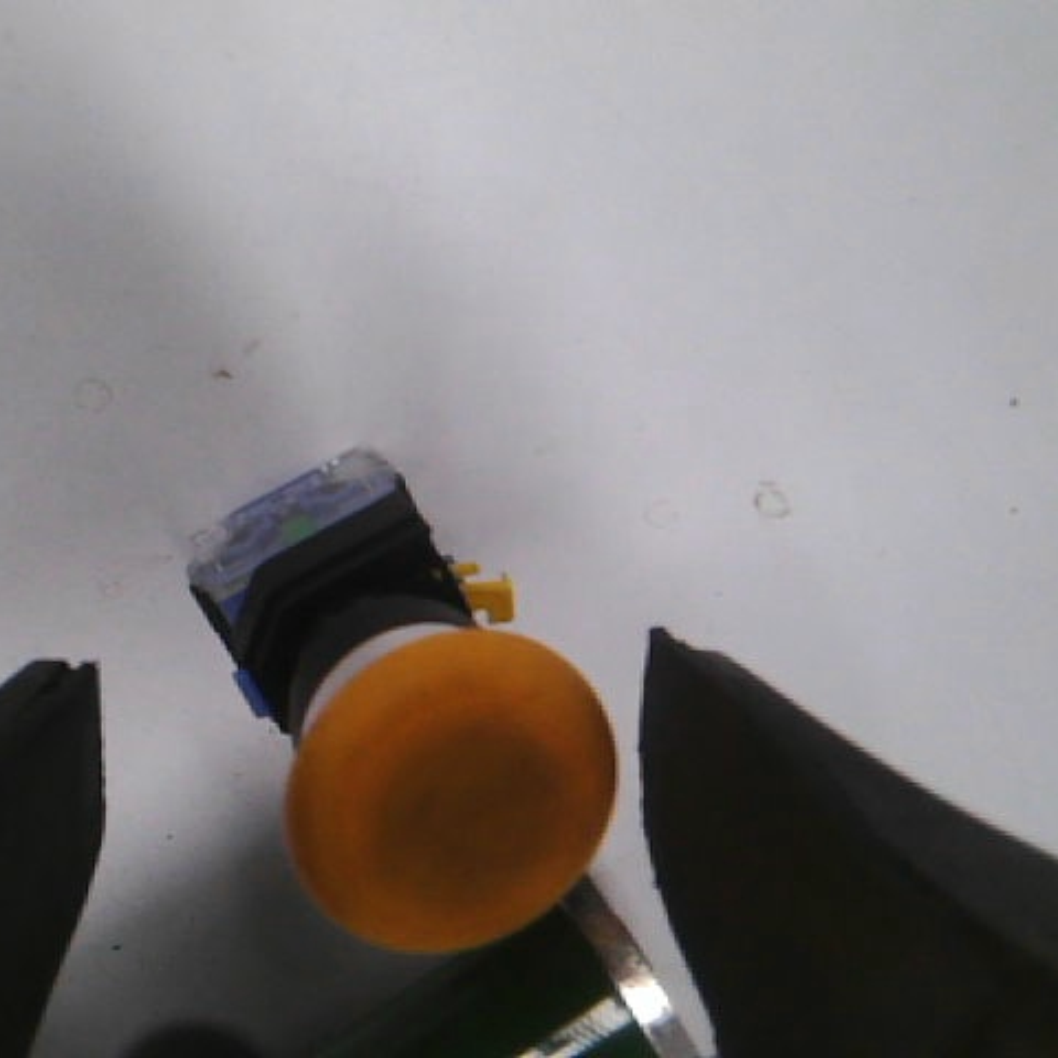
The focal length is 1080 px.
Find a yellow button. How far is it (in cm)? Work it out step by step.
Pixel: (450, 787)
Edge pixels: (330, 914), (574, 669)
Apparent span = sqrt((574 - 330)^2 + (914 - 669)^2) = 346 px
True span: about 3.8 cm
Depth = focal length * true span / apparent span = 1080 * 3.8 / 346 = 11.9 cm
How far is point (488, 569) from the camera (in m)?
0.196
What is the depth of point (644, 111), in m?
0.179
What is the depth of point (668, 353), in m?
0.193
